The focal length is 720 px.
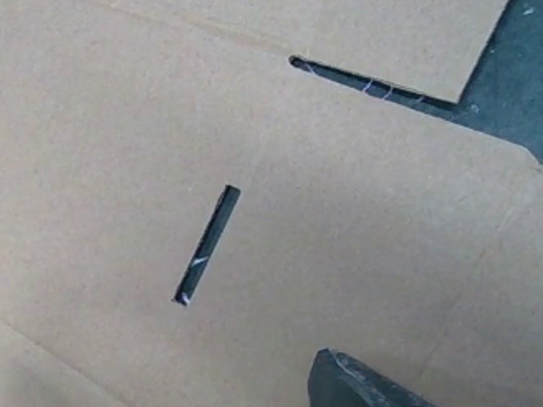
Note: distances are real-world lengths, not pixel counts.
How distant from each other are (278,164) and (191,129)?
0.080 ft

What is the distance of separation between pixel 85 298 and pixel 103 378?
2.1 centimetres

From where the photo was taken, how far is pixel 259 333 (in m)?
0.16

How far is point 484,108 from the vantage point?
159mm

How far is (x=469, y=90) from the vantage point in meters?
0.16

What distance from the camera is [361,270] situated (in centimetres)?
15.9

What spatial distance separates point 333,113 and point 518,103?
0.121 ft

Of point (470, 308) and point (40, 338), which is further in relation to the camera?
point (40, 338)

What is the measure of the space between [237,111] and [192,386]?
2.58 inches

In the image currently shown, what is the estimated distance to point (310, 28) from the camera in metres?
0.17

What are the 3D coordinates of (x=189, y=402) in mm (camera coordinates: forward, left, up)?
(163, 19, -46)

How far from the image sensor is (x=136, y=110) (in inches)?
7.17

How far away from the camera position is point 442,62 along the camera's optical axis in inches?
6.41

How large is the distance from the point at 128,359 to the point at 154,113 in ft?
0.20

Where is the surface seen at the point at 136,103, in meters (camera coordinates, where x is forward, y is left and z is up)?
(0.182, 0.035, 0.025)

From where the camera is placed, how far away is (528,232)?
0.15m

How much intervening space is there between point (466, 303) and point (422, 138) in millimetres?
36

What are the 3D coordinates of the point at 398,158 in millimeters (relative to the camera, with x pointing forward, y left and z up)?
(161, -26, 9)

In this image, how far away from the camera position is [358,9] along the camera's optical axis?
17.1 centimetres
